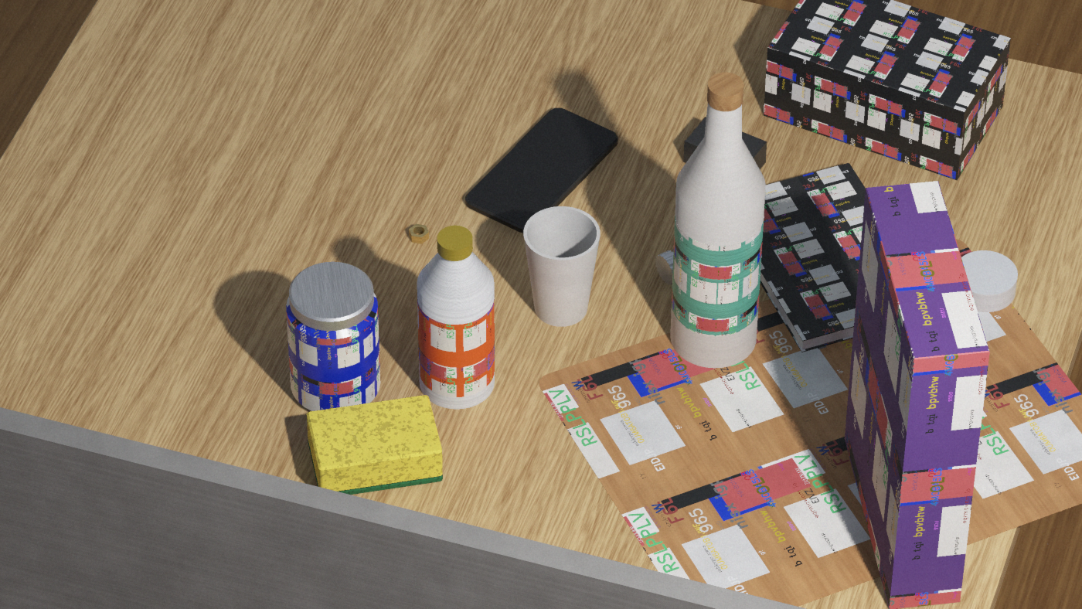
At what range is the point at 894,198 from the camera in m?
3.30

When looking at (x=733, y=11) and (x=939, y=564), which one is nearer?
(x=939, y=564)

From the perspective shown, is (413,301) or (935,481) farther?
(413,301)

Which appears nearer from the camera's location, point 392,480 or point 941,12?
point 392,480

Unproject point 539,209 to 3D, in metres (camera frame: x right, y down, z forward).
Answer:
(-0.002, -0.087, 3.707)

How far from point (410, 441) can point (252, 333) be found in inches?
8.74

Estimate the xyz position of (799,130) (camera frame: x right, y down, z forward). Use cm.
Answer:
(24.0, -16.1, 379.3)

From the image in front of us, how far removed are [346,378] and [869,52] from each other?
23.67 inches

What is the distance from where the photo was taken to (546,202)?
12.183ft

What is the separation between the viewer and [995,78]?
3751 mm

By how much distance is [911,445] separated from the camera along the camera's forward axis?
3243mm

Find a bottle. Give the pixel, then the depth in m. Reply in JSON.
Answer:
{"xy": [456, 324], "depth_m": 3.468}

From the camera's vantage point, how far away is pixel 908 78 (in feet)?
12.19

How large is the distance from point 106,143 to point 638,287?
20.59 inches

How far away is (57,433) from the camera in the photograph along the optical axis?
2995mm

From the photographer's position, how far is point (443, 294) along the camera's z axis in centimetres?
345.4

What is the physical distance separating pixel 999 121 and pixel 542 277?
50.8 centimetres

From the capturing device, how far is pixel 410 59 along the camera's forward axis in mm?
3861
